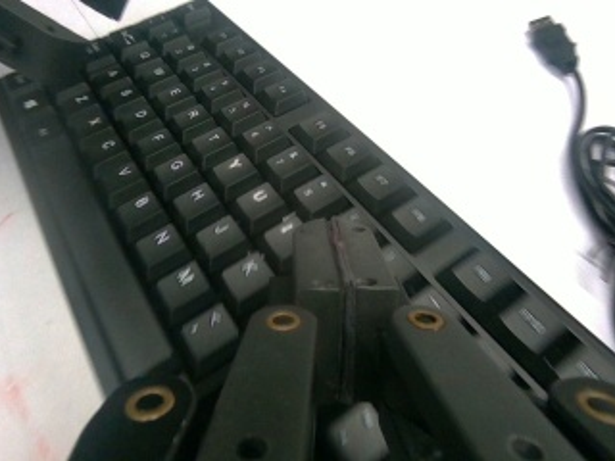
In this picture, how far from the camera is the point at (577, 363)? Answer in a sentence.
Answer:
The range from the camera to the point at (577, 363) is 11.7 cm.
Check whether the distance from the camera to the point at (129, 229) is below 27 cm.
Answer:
yes
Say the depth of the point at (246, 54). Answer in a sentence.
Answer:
The point at (246, 54) has a depth from the camera of 20.3 cm.
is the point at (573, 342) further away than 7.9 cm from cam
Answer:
yes
